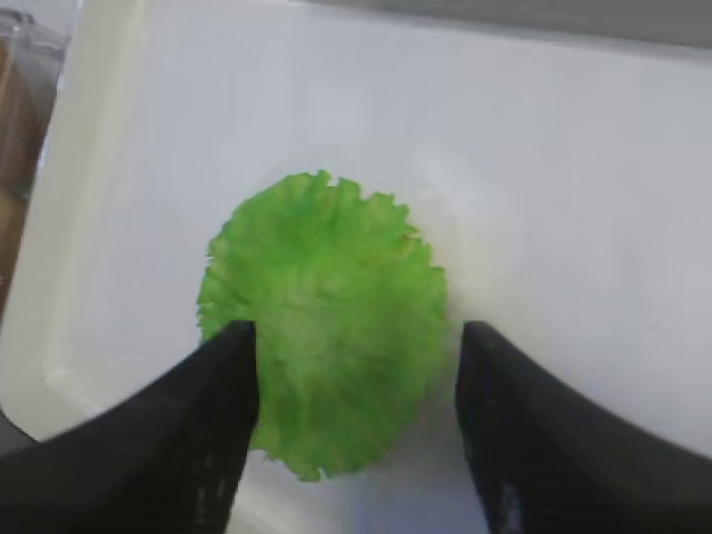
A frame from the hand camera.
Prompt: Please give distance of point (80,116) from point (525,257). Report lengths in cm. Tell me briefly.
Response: The distance of point (80,116) from point (525,257) is about 23.9 cm.

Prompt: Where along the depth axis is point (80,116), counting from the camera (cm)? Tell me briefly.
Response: Judging by eye, point (80,116) is 29.0 cm from the camera.

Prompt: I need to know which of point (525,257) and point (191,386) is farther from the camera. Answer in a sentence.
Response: Of point (525,257) and point (191,386), the camera is farther from point (525,257).

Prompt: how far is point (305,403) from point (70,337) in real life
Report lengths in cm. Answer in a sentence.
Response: Point (305,403) lies at a distance from point (70,337) of about 17.1 cm.

